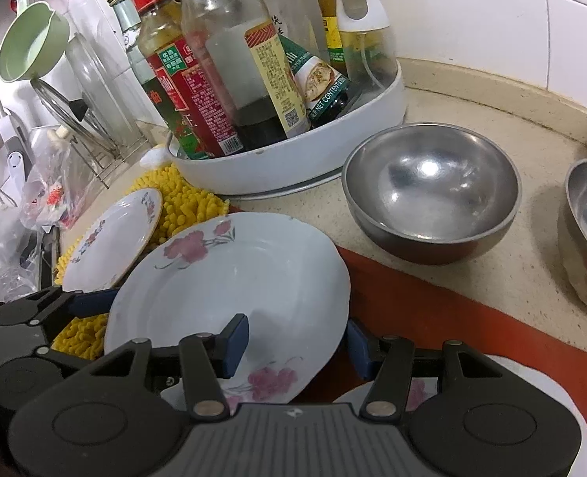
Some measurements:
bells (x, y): Bells not found
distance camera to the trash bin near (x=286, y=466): Trash bin not visible
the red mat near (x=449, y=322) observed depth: 14.8cm
